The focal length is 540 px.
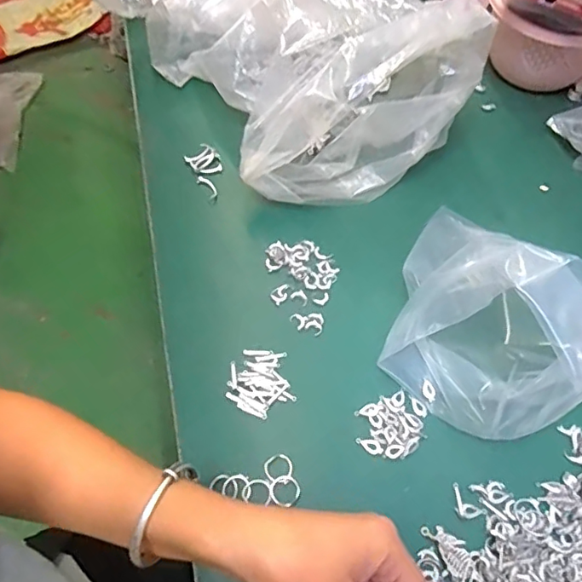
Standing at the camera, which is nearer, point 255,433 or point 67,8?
point 255,433

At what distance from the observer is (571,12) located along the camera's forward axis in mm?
482

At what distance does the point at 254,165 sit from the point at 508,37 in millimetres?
306

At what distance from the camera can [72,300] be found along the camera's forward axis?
1302mm

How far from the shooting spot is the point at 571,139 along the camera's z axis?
0.541 m

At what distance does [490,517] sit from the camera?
374 millimetres

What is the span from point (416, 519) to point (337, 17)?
0.398m

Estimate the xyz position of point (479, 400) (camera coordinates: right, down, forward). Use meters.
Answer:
(0.141, 0.083, 0.398)

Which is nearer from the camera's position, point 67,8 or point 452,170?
point 452,170

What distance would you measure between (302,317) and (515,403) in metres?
0.180

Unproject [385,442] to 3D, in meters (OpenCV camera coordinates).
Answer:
(0.072, 0.115, 0.402)

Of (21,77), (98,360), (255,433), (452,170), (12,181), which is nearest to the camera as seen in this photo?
(255,433)

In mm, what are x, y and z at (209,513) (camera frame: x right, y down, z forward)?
(-43, 118, 284)

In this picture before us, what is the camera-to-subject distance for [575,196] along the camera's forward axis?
0.533 meters

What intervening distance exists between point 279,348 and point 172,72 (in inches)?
13.52

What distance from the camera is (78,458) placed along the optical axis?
0.308 m

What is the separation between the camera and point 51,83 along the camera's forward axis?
161.9cm

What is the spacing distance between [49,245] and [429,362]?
3.955 ft

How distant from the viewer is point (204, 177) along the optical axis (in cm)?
53.3

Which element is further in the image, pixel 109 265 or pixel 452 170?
pixel 109 265

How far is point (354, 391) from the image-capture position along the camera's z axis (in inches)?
16.65

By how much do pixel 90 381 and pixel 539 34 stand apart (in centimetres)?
107.8

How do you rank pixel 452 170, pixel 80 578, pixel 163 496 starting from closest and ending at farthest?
pixel 163 496 < pixel 80 578 < pixel 452 170
